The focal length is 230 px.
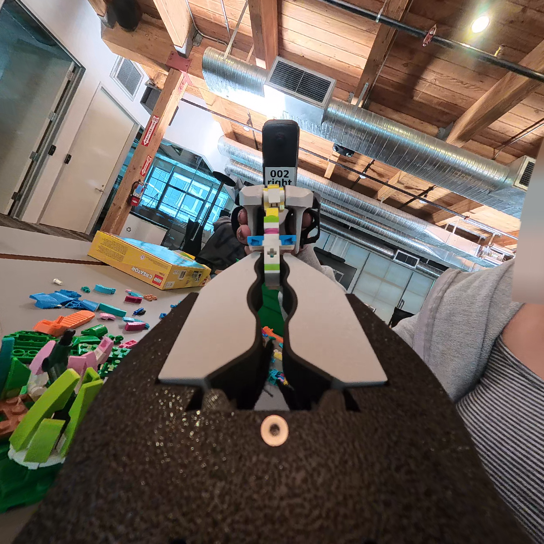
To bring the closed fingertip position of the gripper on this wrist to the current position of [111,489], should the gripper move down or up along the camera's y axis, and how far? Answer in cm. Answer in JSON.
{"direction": "down", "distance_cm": 4.9}

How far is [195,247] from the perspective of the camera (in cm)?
198.6

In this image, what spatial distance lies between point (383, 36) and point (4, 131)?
16.140 ft

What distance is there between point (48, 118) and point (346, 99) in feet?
13.761

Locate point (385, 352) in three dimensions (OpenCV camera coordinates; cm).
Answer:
(3.5, 2.5, 7.1)

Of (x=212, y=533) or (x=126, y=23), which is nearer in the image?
(x=212, y=533)

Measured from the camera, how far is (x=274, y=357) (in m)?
0.399

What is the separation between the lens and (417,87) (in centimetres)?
260.1

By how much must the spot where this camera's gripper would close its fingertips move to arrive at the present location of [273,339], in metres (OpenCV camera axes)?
(0.004, 0.150, 0.337)

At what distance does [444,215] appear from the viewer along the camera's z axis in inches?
179.37

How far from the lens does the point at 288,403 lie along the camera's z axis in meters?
0.273

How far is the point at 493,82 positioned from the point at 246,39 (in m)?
2.861

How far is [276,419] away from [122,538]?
3.1cm

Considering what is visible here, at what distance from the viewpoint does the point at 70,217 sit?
13.199 ft

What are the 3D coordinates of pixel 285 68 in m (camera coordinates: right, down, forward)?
(0.142, -2.102, 2.363)

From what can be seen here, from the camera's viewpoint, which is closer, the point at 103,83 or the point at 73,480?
the point at 73,480

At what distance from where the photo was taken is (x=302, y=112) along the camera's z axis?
2519 millimetres

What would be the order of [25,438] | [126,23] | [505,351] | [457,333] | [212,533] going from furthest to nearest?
[126,23] > [457,333] > [505,351] > [25,438] > [212,533]

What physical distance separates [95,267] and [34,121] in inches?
181.84

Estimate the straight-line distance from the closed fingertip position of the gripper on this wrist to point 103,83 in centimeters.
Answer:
522.4

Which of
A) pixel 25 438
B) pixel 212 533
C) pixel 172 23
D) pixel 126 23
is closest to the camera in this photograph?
pixel 212 533

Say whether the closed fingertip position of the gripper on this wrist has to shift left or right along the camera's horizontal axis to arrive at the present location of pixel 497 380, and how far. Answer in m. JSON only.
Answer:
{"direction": "right", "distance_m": 0.228}

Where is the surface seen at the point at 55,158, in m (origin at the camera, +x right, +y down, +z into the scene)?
(-3.215, -1.690, 3.392)

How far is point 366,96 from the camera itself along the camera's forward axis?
112.00 inches

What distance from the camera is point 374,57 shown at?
215.0cm

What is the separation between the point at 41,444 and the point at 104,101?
5297 millimetres
